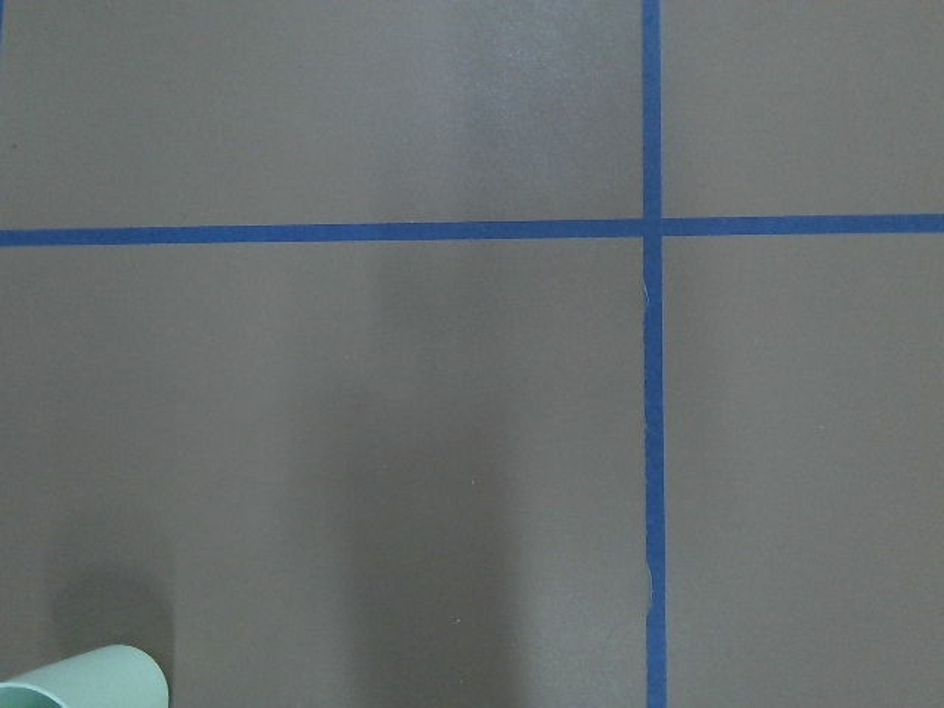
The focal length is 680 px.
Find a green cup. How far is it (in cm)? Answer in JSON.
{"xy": [112, 677], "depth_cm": 33.9}
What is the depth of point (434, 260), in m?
0.387
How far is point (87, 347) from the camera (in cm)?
40.0
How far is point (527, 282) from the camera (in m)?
0.382
